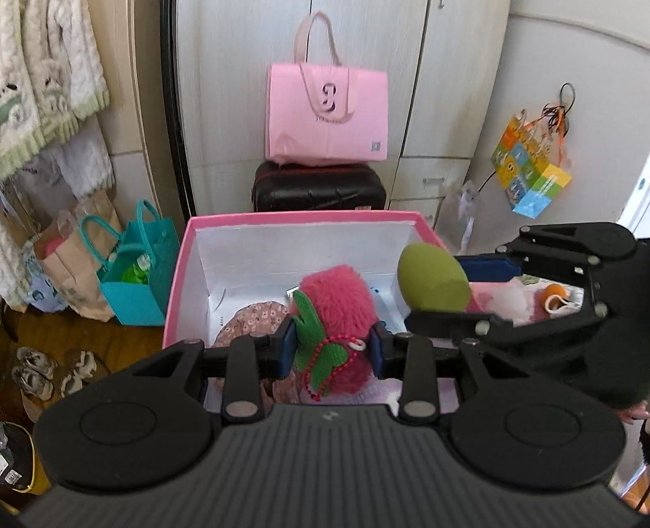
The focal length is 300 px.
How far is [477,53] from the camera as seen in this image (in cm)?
77.4

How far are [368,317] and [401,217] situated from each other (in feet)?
0.514

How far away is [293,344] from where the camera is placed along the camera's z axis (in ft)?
0.414

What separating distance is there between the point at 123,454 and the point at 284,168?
813mm

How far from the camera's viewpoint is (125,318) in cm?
72.4

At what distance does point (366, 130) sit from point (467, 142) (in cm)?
52.8

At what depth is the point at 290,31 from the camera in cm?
63.7

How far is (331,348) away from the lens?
124 mm

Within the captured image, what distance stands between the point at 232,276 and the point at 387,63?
2.613ft

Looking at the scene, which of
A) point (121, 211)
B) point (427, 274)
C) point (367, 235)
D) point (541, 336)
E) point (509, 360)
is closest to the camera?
point (509, 360)

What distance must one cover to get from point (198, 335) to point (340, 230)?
0.485 ft

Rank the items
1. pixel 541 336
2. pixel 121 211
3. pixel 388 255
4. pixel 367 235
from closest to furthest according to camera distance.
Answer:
1. pixel 541 336
2. pixel 367 235
3. pixel 388 255
4. pixel 121 211

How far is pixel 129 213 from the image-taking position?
0.966 metres

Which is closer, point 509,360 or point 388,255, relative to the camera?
point 509,360

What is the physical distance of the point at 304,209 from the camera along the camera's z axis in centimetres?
76.7

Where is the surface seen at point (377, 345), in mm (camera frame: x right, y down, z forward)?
(18, 36, 111)

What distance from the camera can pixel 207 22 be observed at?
1.833ft

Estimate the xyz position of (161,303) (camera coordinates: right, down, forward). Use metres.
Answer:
(-0.454, 0.143, 0.723)

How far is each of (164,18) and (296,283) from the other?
0.543m

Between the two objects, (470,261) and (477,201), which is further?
(477,201)

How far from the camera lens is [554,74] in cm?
61.7

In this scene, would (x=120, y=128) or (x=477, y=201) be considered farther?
(x=477, y=201)

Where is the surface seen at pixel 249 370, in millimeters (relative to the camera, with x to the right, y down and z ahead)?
(-23, 34, 80)
